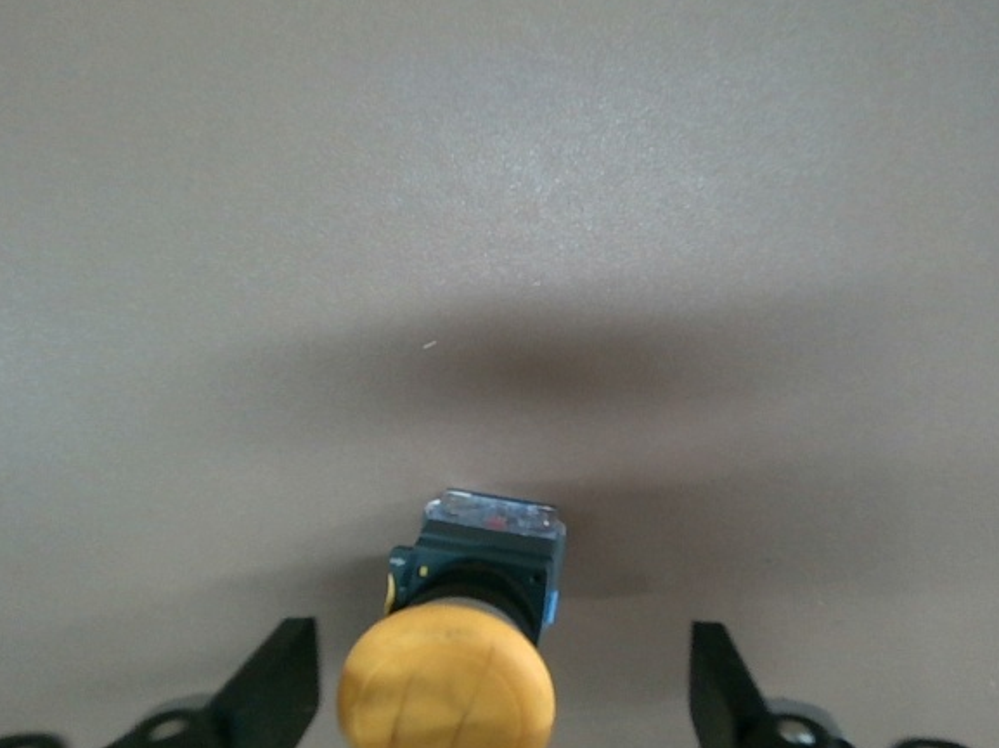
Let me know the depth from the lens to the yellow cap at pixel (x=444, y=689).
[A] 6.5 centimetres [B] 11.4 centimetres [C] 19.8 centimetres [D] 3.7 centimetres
[B] 11.4 centimetres

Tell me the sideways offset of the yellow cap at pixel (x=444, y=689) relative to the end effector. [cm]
0.9 centimetres to the left

